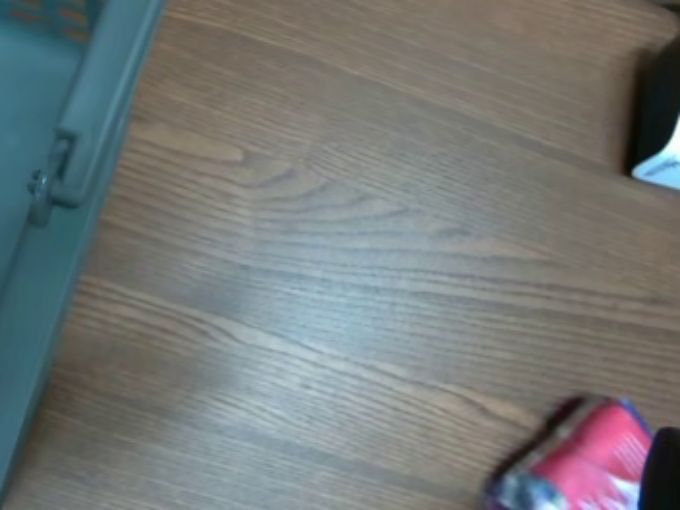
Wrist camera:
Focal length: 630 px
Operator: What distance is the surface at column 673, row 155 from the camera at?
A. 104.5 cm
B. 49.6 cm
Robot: B
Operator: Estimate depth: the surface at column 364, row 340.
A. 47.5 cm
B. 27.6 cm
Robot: A
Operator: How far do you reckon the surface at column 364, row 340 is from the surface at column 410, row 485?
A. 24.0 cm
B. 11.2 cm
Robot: B
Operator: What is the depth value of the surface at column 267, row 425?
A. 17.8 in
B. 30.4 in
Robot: A
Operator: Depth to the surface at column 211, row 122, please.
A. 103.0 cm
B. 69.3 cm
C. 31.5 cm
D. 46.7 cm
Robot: D
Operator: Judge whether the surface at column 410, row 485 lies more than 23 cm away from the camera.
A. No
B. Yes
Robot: B
